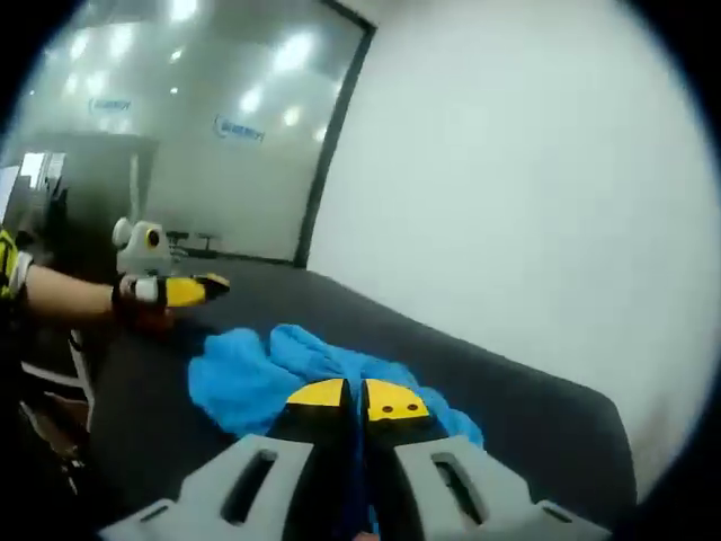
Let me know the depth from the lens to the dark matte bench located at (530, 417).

219 millimeters

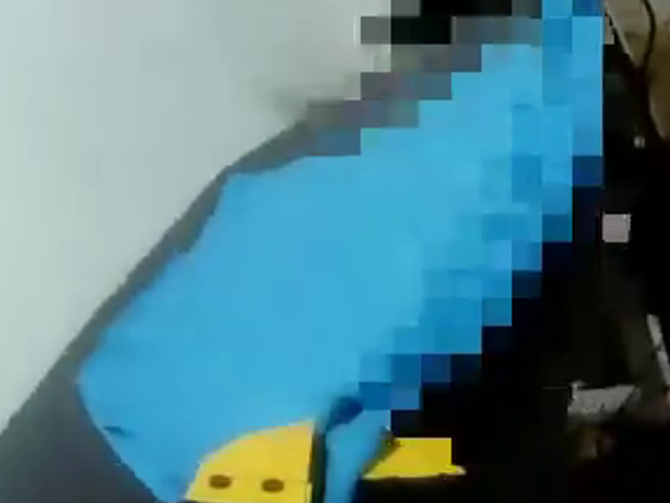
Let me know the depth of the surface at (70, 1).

719 millimeters

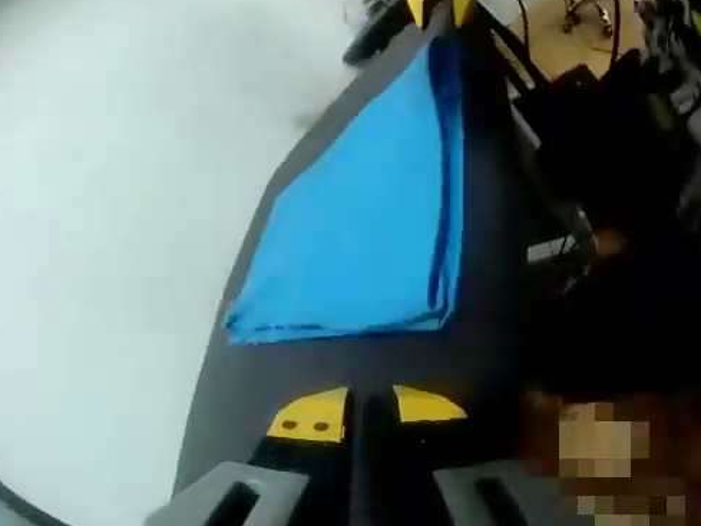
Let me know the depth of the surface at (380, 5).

1122 millimeters

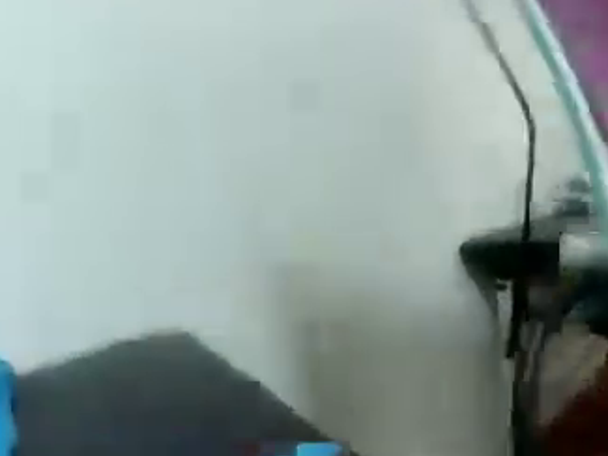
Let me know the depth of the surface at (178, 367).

397 millimeters

